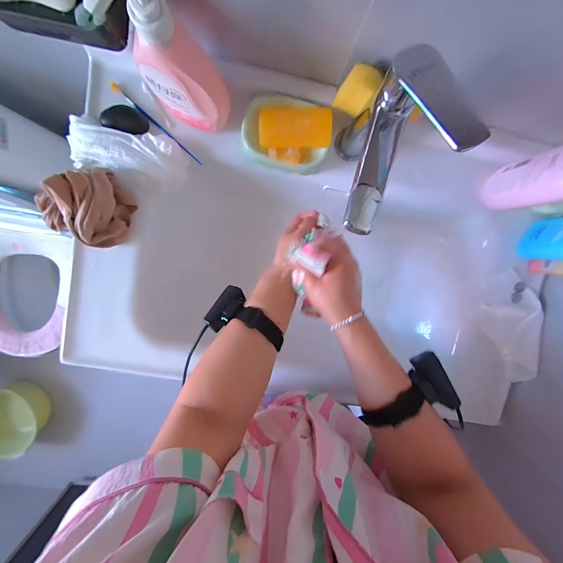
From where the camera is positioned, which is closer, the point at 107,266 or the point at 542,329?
the point at 107,266

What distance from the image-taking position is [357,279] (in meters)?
0.352

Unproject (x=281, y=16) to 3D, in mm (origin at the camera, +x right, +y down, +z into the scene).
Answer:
(0, -326, 309)

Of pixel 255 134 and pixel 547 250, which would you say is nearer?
pixel 255 134

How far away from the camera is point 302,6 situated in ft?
0.983

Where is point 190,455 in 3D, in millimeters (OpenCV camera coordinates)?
(-80, 153, 221)

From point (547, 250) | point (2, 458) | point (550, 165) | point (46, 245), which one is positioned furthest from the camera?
point (2, 458)

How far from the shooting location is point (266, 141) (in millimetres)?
370

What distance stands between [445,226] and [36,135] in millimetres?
929

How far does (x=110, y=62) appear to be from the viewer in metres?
0.364

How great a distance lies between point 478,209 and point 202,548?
0.590 metres

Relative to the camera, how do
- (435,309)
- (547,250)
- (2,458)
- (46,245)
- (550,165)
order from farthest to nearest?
(2,458) → (46,245) → (435,309) → (547,250) → (550,165)

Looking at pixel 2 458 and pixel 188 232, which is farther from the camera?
pixel 2 458

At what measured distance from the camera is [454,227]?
49.3cm

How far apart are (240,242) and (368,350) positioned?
333 mm

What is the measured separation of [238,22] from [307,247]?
0.294 metres

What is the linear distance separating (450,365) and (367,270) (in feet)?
0.840

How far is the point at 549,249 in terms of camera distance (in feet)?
1.348

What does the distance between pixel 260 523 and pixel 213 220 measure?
44.1 cm

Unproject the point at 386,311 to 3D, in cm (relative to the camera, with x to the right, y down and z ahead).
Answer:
(24.2, 6.8, 58.1)

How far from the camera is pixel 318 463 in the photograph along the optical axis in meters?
0.240

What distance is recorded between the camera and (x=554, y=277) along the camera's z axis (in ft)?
1.504

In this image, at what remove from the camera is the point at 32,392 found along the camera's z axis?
126.2 centimetres
